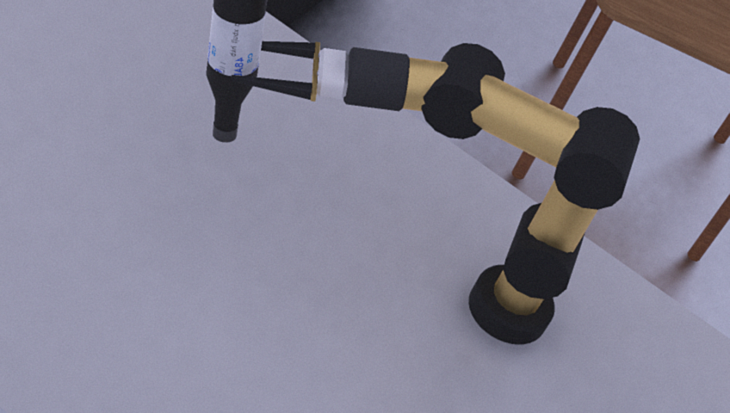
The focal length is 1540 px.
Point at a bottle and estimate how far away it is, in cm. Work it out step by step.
Position in the image: (233, 58)
Edges: (207, 67), (257, 72)
Size in pixels = √((257 - 207)² + (72 - 67)²) = 50 px
Actual size ≈ 5.8 cm
Distance from the camera = focal length · actual size / size in pixels = 1540 · 5.8 / 50 = 178.6 cm
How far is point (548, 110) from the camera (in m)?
1.733
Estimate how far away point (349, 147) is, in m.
2.022
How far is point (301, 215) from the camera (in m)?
1.915
